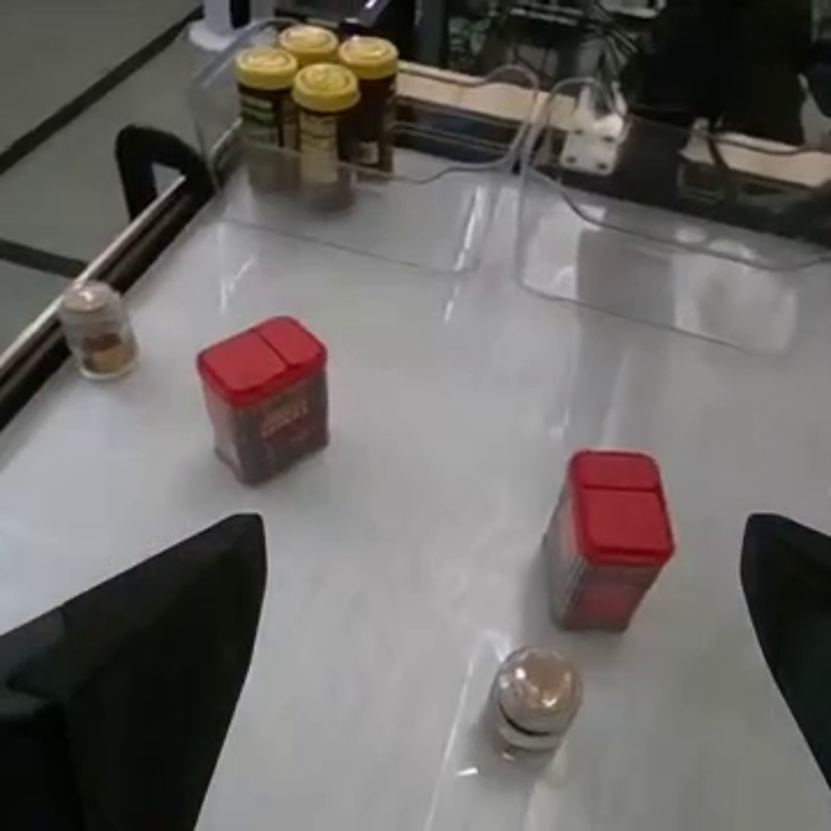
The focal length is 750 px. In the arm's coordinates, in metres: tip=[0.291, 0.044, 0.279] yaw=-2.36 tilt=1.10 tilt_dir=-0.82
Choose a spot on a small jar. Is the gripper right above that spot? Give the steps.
Small jar: at (536, 698)
Going straight down, the gripper lands: below the picture
Error right in the picture ≈ 0.046 m
Error up in the picture ≈ 0.076 m
Picture right, in the arm's axes = (cos(yaw), sin(yaw)) = (cos(-2.36), sin(-2.36)) = (-0.710, -0.704)
Picture up, in the arm's axes = (-sin(yaw), cos(yaw)) = (0.704, -0.710)
Move = error right · picture right + error up · picture up = 0.046 · (-0.710, -0.704) + 0.076 · (0.704, -0.710) = (0.021, -0.086) m
New position = tip + move = (0.291, 0.044) + (0.021, -0.086) = (0.312, -0.042) m
Distance to move = √(0.021² + (-0.086)²) = 0.089 m
Lined up (within 0.02 m)? 0.089 ≥ 0.02, so no
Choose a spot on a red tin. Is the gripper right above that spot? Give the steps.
Red tin: at (617, 536)
Going straight down, the gripper lands: below the picture
Error right in the picture ≈ 0.087 m
Error up in the picture ≈ 0.145 m
Picture right, in the arm's axes = (cos(yaw), sin(yaw)) = (cos(-2.36), sin(-2.36)) = (-0.710, -0.704)
Picture up, in the arm's axes = (-sin(yaw), cos(yaw)) = (0.704, -0.710)
Move = error right · picture right + error up · picture up = 0.087 · (-0.710, -0.704) + 0.145 · (0.704, -0.710) = (0.040, -0.164) m
New position = tip + move = (0.291, 0.044) + (0.040, -0.164) = (0.331, -0.120) m
Distance to move = √(0.040² + (-0.164)²) = 0.169 m
Lined up (within 0.02 m)? 0.169 ≥ 0.02, so no
